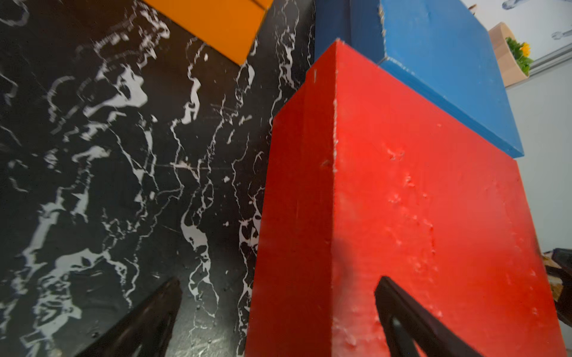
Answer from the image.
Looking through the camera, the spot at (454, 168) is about 19.5 centimeters away.
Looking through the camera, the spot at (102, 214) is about 15.7 centimeters away.
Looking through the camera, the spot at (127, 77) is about 18.7 centimeters away.
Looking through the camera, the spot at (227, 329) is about 17.9 centimeters away.
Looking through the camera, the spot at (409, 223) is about 14.7 centimeters away.
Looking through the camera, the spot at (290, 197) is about 16.9 centimeters away.
